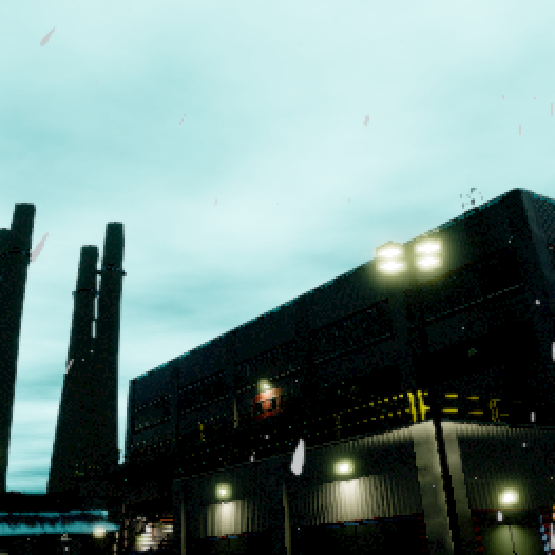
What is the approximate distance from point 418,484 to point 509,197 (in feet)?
45.5

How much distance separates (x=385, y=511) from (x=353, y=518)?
158cm

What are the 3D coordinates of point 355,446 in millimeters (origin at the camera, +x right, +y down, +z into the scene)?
(2704, 5525, 25241)

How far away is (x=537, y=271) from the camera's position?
28.9m

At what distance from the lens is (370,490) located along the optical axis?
2440 cm

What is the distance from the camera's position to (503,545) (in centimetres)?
2278

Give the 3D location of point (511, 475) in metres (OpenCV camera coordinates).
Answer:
(7.59, 6.10, 23.83)

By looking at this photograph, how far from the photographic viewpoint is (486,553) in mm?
22257

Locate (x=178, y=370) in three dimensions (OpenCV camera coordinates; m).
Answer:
(-7.54, 6.48, 54.05)

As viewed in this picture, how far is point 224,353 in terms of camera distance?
49.1 meters

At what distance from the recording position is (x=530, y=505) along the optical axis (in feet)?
78.4

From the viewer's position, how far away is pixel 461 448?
22.9 m

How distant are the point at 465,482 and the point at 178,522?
16209 millimetres

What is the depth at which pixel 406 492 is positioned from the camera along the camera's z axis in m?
23.1

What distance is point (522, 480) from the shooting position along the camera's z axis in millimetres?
24060
